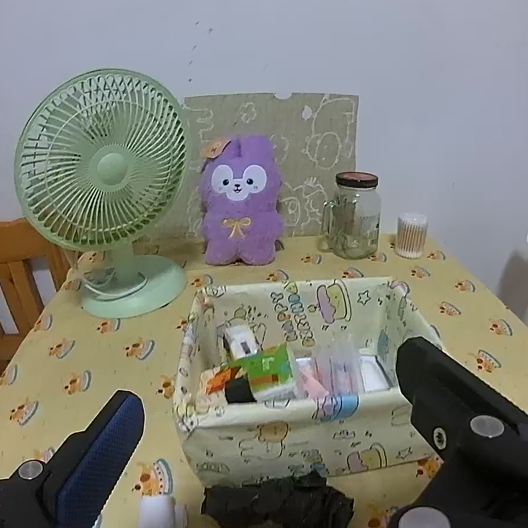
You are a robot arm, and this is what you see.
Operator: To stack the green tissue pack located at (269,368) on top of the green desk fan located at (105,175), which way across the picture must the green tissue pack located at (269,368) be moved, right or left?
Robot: left
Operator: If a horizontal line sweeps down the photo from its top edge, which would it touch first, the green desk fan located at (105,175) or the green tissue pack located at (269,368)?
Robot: the green desk fan
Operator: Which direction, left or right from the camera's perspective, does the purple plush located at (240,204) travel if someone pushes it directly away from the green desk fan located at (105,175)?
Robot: right
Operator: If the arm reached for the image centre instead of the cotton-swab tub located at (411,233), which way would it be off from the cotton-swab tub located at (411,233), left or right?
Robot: left
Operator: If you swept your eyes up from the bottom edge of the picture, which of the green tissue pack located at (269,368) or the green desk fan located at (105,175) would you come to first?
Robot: the green tissue pack
